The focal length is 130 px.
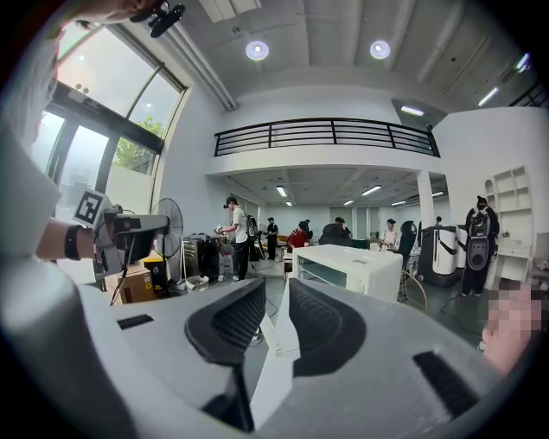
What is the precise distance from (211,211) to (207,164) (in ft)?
4.11

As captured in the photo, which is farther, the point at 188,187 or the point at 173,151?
the point at 188,187

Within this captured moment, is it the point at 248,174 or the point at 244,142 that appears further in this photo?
the point at 248,174

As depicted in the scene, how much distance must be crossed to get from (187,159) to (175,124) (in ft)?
2.75

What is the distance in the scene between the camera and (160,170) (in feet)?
6.63

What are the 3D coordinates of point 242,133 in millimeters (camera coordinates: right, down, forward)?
(-872, -2323, 3070)

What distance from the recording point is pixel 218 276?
8.252ft

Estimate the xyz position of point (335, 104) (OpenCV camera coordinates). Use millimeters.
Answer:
(1615, -3060, 2555)

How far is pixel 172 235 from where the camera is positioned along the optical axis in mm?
1516

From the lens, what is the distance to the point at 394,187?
12.081 feet

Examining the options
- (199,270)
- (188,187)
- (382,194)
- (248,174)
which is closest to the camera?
(199,270)

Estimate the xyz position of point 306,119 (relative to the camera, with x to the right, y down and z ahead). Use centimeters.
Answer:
(78.1, -243.3, 264.1)

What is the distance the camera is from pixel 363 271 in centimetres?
30.7

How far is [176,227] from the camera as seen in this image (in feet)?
5.11

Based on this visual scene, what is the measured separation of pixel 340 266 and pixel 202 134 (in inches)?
155.82

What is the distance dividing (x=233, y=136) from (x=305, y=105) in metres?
2.12

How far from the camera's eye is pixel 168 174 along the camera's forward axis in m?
2.10

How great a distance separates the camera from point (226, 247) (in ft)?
10.37

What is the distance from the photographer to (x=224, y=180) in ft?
12.33

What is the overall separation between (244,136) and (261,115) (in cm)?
79.2

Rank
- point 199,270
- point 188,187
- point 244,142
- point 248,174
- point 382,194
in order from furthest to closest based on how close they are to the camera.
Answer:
point 382,194 → point 248,174 → point 244,142 → point 188,187 → point 199,270

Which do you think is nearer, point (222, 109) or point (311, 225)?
point (222, 109)

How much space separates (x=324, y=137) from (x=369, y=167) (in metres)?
1.21
